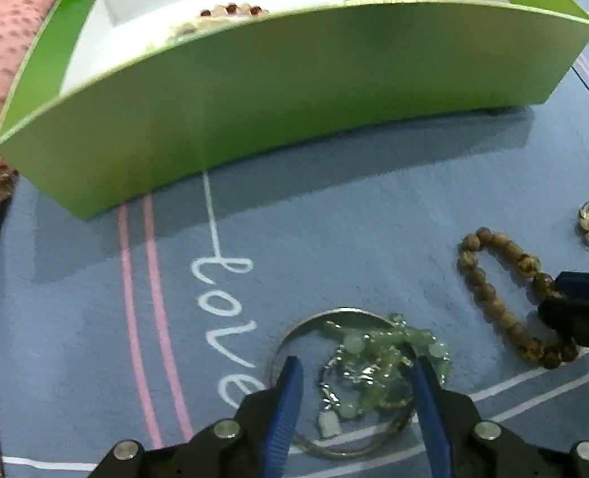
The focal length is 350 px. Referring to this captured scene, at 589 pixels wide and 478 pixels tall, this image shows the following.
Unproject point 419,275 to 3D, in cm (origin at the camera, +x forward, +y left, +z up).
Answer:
(13.6, -5.2, -1.5)

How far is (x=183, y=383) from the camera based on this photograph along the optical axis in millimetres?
126

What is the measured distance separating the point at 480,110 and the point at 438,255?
0.322 ft

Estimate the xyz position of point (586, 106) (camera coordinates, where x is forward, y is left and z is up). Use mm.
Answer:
(174, -207, 109)

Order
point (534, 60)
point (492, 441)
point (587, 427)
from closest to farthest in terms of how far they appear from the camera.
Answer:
point (492, 441) < point (587, 427) < point (534, 60)

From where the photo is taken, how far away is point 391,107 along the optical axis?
14.9 centimetres

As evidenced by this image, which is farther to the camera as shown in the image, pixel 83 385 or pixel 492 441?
pixel 83 385

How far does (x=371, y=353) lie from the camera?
0.402 ft

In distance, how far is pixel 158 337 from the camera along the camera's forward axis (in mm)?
133

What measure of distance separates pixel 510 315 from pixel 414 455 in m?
0.072

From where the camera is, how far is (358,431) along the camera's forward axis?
0.115m

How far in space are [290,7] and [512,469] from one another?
268mm

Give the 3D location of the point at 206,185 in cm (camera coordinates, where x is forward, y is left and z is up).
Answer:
(15.7, 4.1, 2.5)

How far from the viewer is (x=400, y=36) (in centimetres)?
10.8

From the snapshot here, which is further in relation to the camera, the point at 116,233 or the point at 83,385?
the point at 116,233

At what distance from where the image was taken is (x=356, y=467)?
11.0 centimetres

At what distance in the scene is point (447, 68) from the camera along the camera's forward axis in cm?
12.8

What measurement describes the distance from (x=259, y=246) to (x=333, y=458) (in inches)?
3.56

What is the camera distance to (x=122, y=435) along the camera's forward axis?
0.387 feet

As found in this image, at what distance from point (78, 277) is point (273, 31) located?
5.33 inches

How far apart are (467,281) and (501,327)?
2.6 centimetres

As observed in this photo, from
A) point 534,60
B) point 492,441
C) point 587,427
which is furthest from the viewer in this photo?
point 534,60

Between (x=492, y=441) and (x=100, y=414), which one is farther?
(x=100, y=414)
